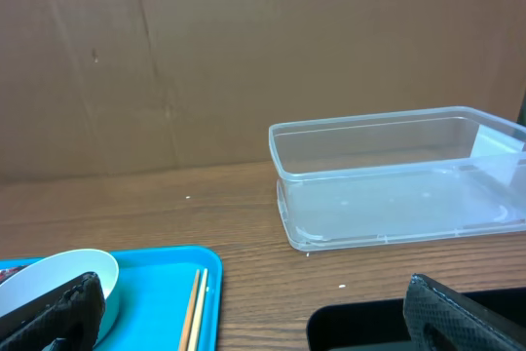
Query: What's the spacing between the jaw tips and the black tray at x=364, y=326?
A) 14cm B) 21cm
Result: B)
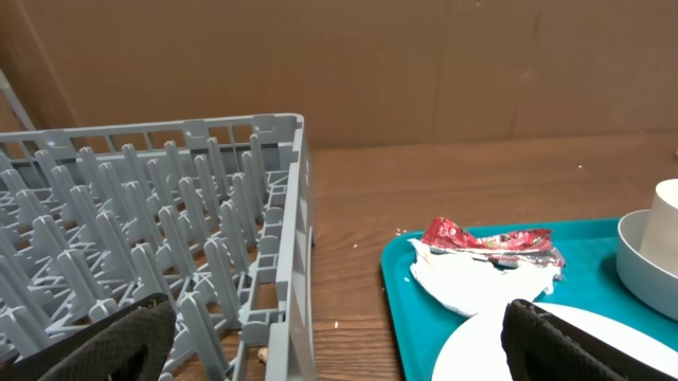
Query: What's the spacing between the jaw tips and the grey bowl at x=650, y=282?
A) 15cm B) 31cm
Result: B)
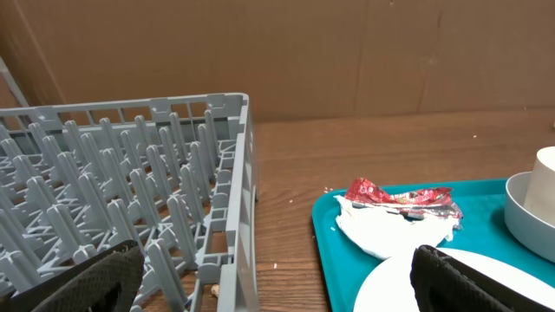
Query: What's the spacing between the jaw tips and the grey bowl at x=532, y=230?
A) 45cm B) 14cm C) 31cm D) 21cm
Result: C)
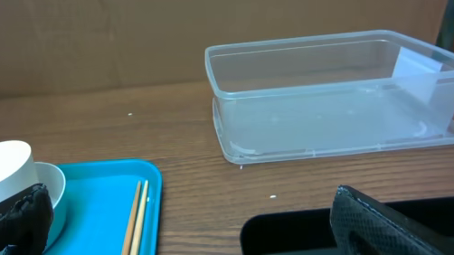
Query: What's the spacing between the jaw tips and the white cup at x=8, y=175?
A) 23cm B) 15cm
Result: A)
